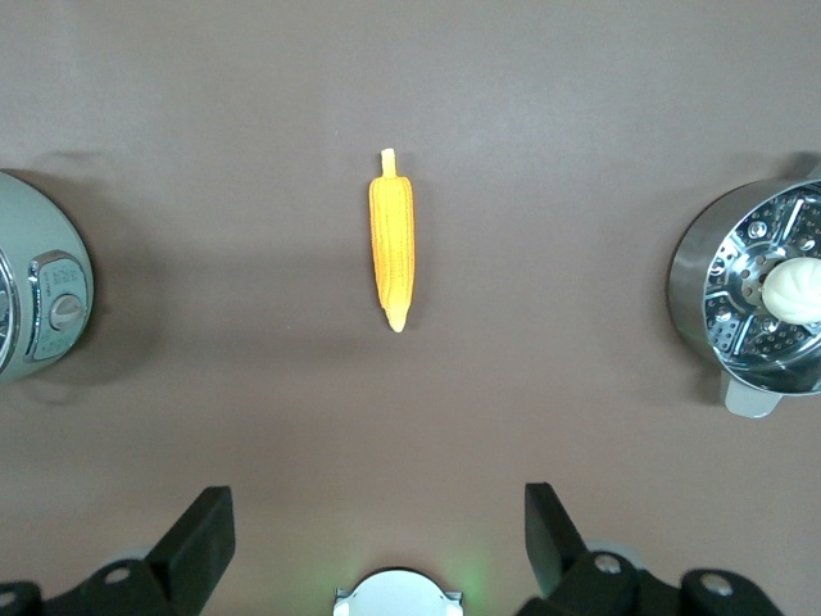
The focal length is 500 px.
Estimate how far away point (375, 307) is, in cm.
61.1
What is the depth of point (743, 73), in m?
0.537
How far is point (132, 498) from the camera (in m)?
0.685
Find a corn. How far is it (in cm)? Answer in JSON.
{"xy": [391, 193], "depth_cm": 54.1}
